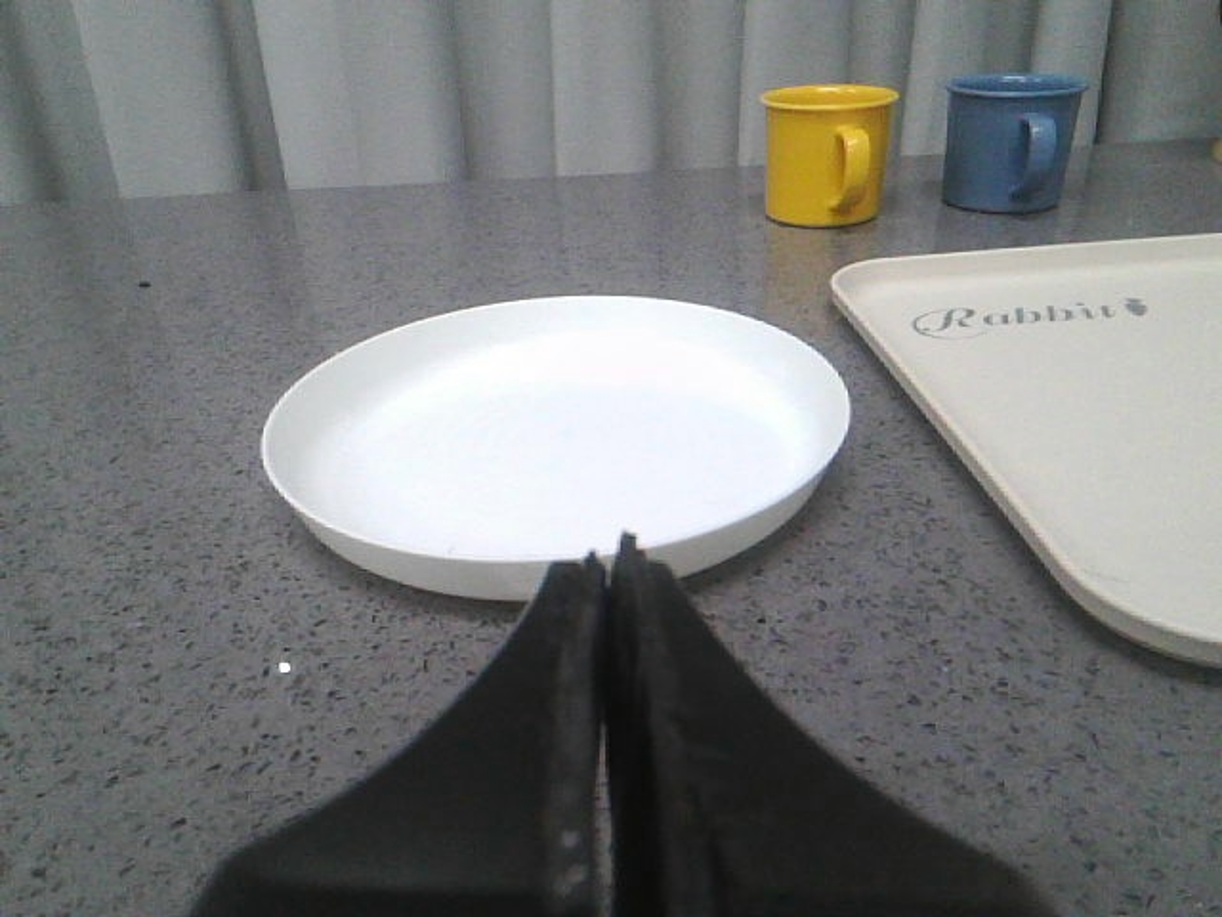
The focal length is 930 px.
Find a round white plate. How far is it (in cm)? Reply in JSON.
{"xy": [552, 440], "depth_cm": 32.3}
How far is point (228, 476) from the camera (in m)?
0.316
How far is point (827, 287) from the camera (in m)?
0.459
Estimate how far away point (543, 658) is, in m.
0.092
